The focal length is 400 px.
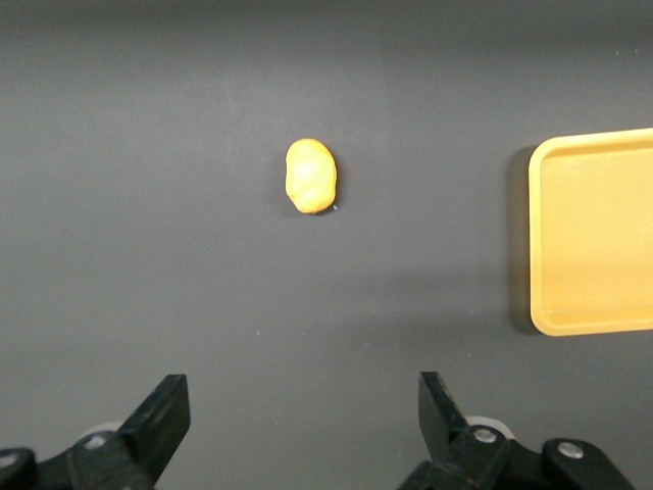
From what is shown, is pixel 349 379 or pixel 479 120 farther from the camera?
pixel 349 379

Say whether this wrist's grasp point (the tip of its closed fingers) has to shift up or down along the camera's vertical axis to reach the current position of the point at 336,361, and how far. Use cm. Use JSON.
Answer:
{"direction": "down", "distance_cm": 10.4}

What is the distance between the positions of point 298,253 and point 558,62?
42.4 cm

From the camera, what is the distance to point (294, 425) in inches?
23.77

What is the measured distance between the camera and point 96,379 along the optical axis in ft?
1.98

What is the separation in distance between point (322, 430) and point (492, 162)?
461mm

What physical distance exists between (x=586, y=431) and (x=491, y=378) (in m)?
0.17

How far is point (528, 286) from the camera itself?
555 millimetres

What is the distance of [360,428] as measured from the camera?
0.60 metres

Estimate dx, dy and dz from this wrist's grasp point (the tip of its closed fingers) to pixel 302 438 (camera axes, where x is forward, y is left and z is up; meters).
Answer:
(0.443, 0.032, -0.229)

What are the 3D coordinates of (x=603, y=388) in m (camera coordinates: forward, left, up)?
(0.576, -0.402, -0.204)

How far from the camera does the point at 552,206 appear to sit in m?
0.53

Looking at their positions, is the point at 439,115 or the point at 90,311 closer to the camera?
the point at 439,115

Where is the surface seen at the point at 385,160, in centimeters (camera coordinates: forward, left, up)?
(53.5, -7.5, 12.0)

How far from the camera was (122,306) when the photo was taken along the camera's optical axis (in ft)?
1.91

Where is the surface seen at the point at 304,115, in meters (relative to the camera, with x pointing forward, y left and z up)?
(0.530, 0.034, 0.179)

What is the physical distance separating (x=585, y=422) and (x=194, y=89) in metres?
0.74

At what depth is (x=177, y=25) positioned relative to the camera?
0.52 meters

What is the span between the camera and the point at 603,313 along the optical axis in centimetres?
54.9

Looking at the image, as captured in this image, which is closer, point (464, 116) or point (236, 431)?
point (464, 116)

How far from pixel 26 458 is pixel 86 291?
561 mm

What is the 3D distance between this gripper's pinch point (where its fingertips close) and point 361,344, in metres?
0.42

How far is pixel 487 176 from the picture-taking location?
0.53m

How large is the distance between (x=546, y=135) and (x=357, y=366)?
0.41 m

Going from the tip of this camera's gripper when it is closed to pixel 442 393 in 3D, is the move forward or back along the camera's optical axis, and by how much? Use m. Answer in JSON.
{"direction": "back", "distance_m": 0.033}
